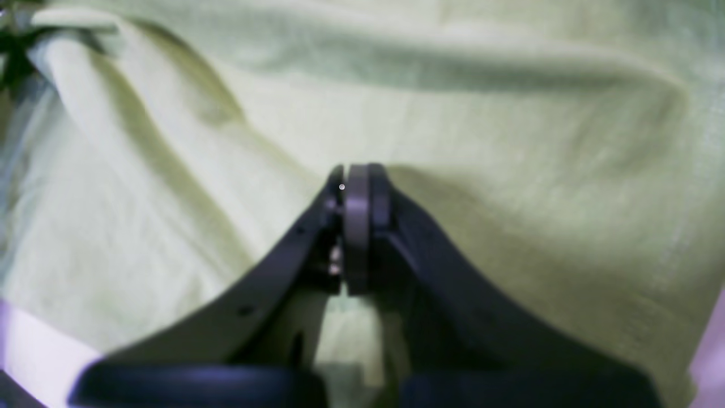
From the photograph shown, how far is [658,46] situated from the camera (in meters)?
0.103

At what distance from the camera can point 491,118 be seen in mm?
117

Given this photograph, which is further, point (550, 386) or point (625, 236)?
point (625, 236)

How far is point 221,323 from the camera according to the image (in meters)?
0.054

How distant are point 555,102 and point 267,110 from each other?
0.394ft

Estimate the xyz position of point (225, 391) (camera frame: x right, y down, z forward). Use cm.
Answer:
(-1.7, 2.3, 3.7)

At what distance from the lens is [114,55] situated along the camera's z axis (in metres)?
0.166

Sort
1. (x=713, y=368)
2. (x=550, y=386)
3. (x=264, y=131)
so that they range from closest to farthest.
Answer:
(x=550, y=386), (x=713, y=368), (x=264, y=131)

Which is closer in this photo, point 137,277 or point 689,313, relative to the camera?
point 689,313

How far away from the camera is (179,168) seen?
0.504 ft

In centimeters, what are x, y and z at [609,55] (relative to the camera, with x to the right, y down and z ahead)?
(8.2, -5.0, 10.3)

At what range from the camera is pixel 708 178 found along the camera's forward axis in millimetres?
96

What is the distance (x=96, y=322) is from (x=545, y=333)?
0.703 feet

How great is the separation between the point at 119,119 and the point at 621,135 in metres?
0.218

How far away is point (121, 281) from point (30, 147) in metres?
0.105

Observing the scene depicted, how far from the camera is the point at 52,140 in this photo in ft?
0.581

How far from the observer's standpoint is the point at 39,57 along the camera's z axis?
174 millimetres

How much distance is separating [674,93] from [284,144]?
0.145 meters

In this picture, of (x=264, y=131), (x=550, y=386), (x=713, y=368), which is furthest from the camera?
(x=264, y=131)

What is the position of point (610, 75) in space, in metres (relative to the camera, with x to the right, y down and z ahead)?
(0.083, -0.044, 0.104)

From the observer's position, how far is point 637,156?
0.103 meters

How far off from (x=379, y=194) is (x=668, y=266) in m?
0.097

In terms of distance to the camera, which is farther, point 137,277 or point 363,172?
point 137,277
